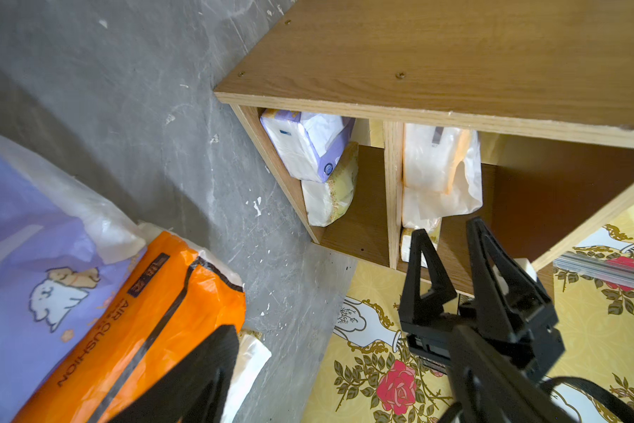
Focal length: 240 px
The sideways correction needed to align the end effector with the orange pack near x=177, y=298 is 10.1 cm left.
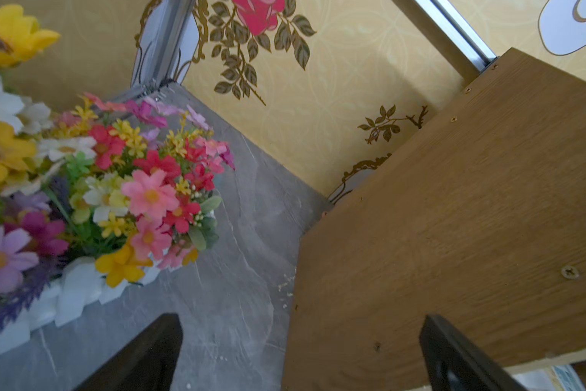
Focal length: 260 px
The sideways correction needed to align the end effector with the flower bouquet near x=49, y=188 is 14.6 cm left.
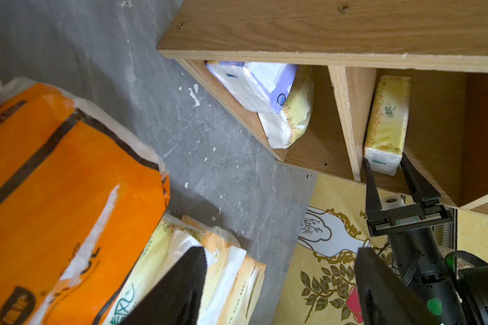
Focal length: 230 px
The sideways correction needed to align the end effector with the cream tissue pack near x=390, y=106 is 17.2 cm right.
